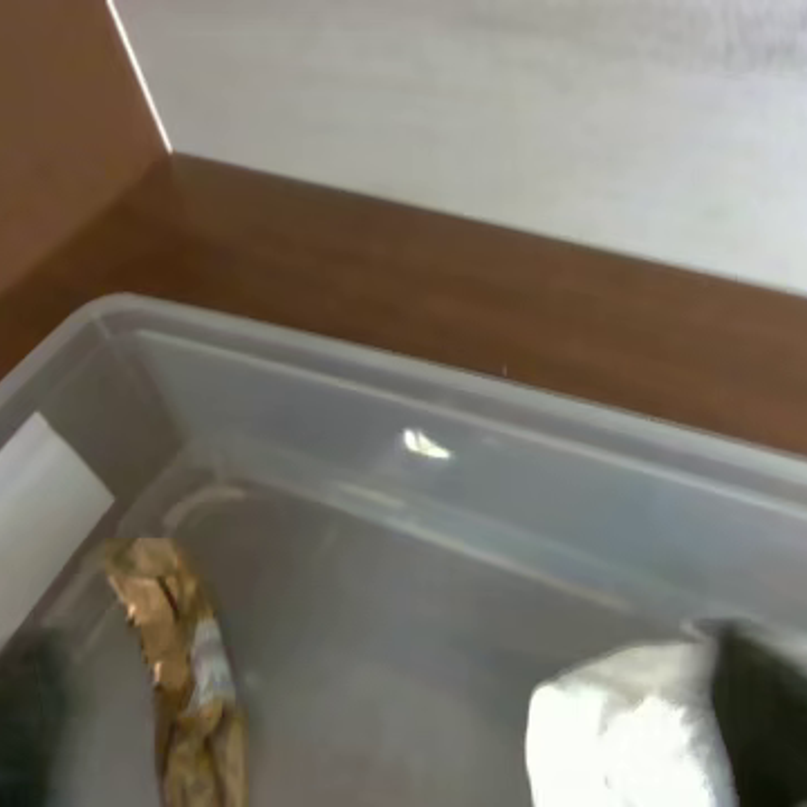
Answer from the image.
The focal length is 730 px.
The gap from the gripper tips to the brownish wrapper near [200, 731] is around 18.4 centimeters.
